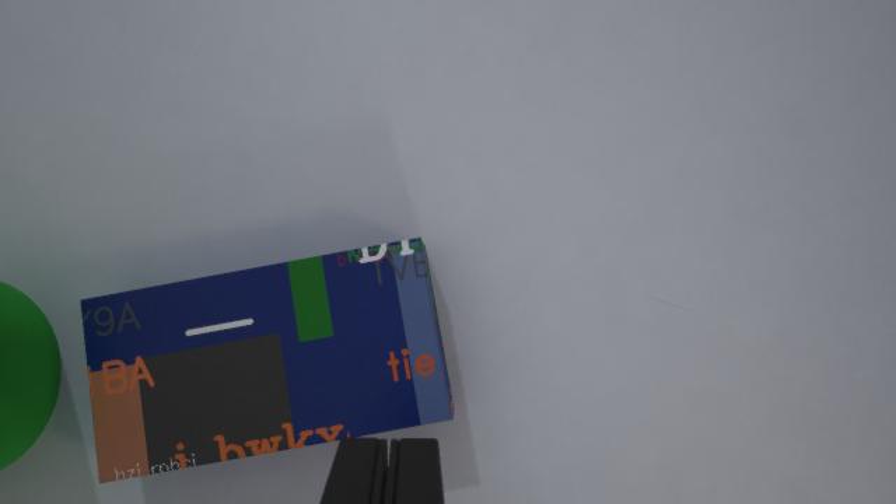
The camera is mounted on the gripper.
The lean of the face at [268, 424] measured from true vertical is 90 deg.
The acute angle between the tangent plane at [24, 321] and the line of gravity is 6 deg.
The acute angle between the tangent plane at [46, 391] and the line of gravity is 7 deg.
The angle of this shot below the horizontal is 83 deg.
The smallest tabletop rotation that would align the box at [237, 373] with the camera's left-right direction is 10 deg.
